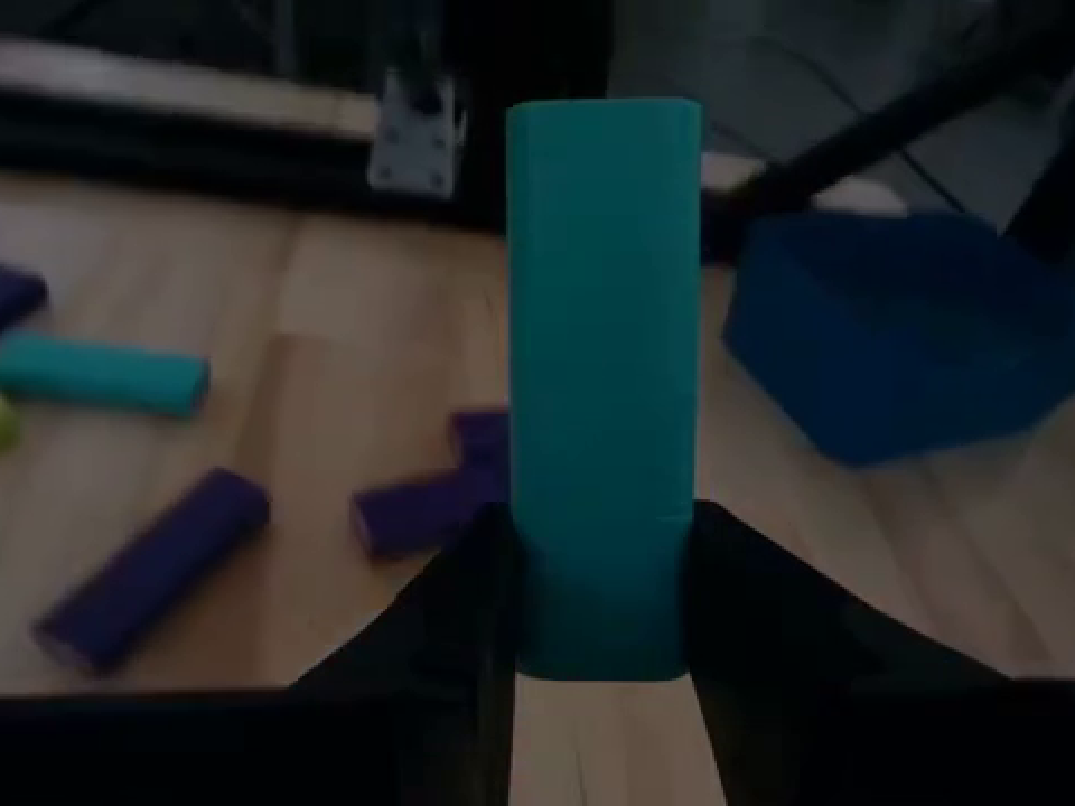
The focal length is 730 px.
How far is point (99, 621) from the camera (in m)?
0.212
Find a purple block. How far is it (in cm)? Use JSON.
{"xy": [90, 630], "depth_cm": 20.9}
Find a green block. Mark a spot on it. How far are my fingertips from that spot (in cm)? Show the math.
Where the fingertips would meet: at (603, 536), depth: about 11.0 cm
Green block: at (603, 227), depth: about 8.9 cm
Ahead = object depth - fingertip depth = 8.9 - 11.0 = -2.1 cm
Right of the fingertips: about -0.2 cm
Down from the fingertips: about -4.1 cm
Total distance = sqrt(ahead^2 + right^2 + down^2) = sqrt((-2.1)^2 + (-0.2)^2 + (-4.1)^2) = 4.6 cm
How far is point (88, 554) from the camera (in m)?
0.240
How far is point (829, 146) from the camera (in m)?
0.436
